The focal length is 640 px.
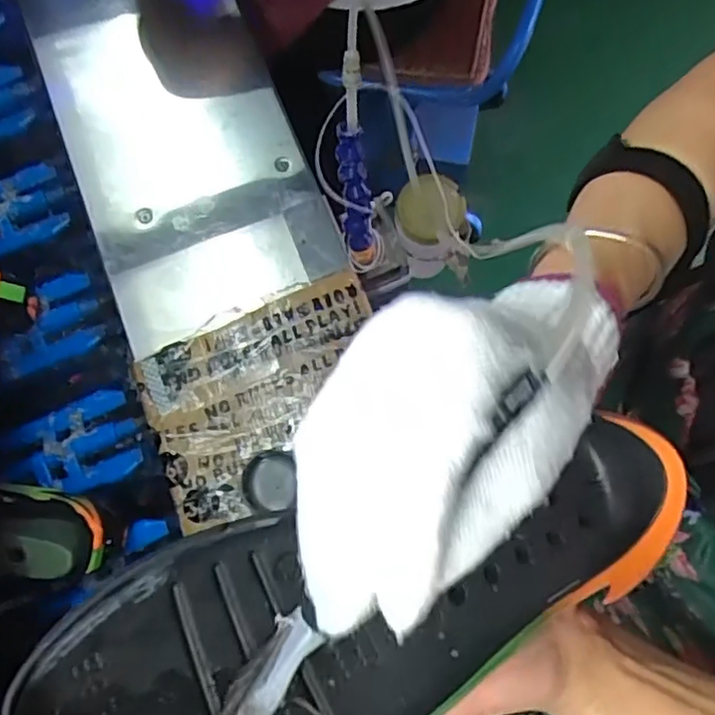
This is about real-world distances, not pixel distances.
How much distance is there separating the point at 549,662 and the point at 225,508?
392mm

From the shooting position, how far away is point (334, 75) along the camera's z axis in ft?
3.303

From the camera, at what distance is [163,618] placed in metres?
0.229

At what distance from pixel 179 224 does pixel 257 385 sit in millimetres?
200

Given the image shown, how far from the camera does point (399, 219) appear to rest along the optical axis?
690mm

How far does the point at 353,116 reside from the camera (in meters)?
0.557

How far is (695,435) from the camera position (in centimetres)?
34.1

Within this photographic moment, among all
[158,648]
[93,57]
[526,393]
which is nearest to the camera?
[526,393]

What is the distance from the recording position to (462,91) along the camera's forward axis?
1002mm

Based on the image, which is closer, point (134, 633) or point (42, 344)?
point (134, 633)

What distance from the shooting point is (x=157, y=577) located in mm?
229

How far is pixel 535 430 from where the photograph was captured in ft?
0.708

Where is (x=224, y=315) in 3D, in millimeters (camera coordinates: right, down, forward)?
(-136, -43, 654)

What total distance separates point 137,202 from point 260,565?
1.342 metres

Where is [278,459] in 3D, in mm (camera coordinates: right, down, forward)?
(-74, 96, 601)

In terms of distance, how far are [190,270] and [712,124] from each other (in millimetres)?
496

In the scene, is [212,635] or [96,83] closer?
[212,635]

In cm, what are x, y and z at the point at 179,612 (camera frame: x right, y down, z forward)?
(-6.5, 9.3, 23.3)

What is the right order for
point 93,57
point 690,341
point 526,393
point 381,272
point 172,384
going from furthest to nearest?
point 93,57 > point 381,272 > point 172,384 > point 690,341 > point 526,393

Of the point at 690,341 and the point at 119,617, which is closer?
the point at 119,617

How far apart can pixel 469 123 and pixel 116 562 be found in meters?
0.849

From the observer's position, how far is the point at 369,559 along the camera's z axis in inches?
7.98

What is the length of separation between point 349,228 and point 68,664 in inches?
18.83
